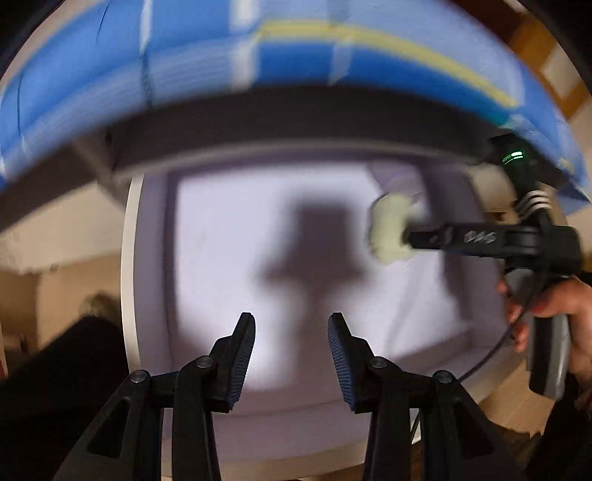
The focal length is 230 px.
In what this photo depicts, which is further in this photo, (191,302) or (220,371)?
(191,302)

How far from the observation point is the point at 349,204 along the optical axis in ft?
0.898

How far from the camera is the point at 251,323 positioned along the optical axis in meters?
0.105

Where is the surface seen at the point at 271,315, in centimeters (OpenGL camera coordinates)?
(-2.2, -6.5, -23.9)

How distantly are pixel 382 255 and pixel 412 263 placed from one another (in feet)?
0.167

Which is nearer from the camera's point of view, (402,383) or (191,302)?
(402,383)

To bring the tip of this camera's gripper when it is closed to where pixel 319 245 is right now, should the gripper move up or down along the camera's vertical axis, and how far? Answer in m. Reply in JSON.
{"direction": "up", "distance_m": 0.045}

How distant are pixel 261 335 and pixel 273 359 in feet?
0.100

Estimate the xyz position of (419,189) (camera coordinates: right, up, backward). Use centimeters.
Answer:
(17.5, 9.0, -26.8)

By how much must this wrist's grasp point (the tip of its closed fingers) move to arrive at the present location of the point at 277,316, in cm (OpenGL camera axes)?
(-1.6, -3.2, -10.9)

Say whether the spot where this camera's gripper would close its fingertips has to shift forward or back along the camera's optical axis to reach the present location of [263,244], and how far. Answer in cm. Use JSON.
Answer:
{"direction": "forward", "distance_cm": 12.4}

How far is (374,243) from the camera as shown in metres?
0.254

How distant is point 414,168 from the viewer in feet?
0.911

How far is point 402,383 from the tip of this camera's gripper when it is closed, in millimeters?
80

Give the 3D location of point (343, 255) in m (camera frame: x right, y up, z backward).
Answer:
(0.060, -0.001, -0.259)

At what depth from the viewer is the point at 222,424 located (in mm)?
188

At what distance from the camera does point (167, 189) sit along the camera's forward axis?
253 millimetres

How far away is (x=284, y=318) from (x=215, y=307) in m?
0.077

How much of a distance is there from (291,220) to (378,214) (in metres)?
0.105

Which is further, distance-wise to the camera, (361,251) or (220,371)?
(361,251)

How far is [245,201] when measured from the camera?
0.264m

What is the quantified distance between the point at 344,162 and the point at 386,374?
0.919 feet

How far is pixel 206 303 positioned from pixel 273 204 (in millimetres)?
138

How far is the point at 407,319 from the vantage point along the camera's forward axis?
0.247m

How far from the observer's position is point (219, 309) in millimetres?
236
